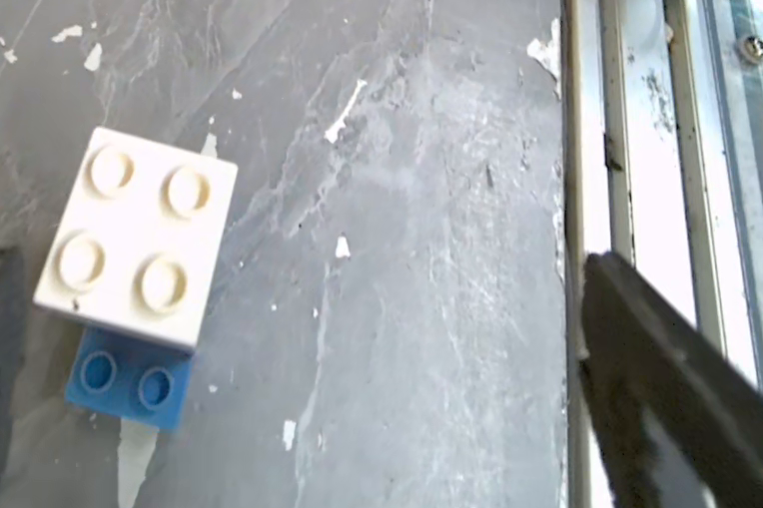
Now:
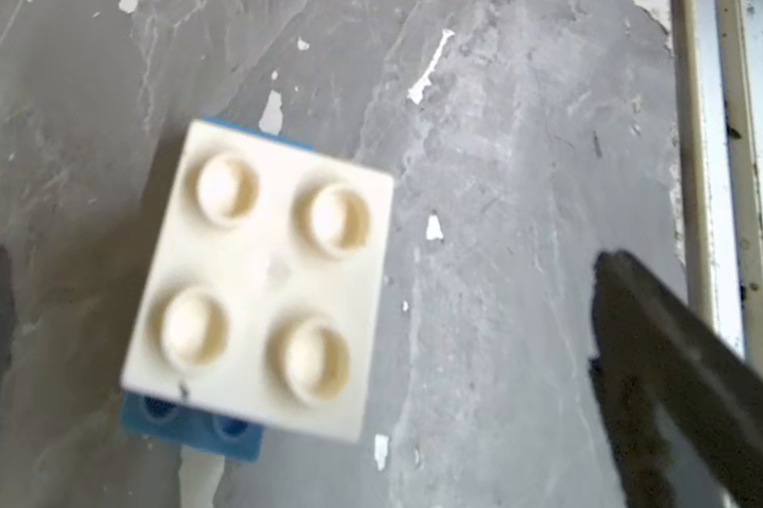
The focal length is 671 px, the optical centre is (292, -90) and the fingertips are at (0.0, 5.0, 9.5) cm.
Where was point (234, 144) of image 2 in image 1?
[126, 143]
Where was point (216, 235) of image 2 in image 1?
[104, 202]
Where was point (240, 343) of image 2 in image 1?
[115, 273]
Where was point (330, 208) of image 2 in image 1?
[187, 185]
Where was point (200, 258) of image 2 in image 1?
[91, 217]
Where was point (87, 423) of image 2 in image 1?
[44, 406]
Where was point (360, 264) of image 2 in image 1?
[202, 222]
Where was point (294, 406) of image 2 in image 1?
[150, 315]
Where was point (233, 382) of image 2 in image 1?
[110, 300]
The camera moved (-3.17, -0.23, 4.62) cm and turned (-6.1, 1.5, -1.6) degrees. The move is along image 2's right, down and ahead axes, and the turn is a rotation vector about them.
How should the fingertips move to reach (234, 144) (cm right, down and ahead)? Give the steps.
Same point in image 1: (126, 143)
Lens distortion: small
With the camera's turn undone = (126, 143) rotated by (6.1, -1.5, 1.6) degrees = (107, 62)
Parallax in x = 107 - 234 = -127 px
Pixels from centre = 107 - 292 = -185 px
Depth = (focal length * move right - pixels from centre * move ahead) / parallax = (671 * (-3.17) - (-185) * 4.62) / (-127) = (-2127.07 - (-854.7)) / (-127) = -1272.37 / (-127) = 10.0 cm
Right of the camera ≈ -0.9 cm
Down from the camera ≈ 3.3 cm
From the fingertips = (right, down, depth) - fingertips = (-0.9, 3.3, 10.0) - (0.0, 5.0, 9.5) = (-0.9, -1.7, 0.5) cm
Between the fingers? maybe
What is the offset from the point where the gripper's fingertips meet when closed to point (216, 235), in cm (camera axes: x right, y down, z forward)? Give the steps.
Same point in image 1: (104, 202)
Lens distortion: small
With the camera's turn undone = (104, 202) rotated by (6.1, -1.5, 1.6) degrees = (86, 117)
Parallax in x = 86 - 216 = -130 px
Pixels from centre = 86 - 292 = -206 px
Depth = (focal length * move right - pixels from centre * move ahead) / parallax = (671 * (-3.17) - (-206) * 4.62) / (-130) = (-2127.07 - (-951.72)) / (-130) = -1175.35 / (-130) = 9.0 cm
Right of the camera ≈ -1.0 cm
Down from the camera ≈ 4.1 cm
From the fingertips = (right, down, depth) - fingertips = (-1.0, 4.1, 9.0) - (0.0, 5.0, 9.5) = (-1.0, -0.9, -0.5) cm
Between the fingers? maybe
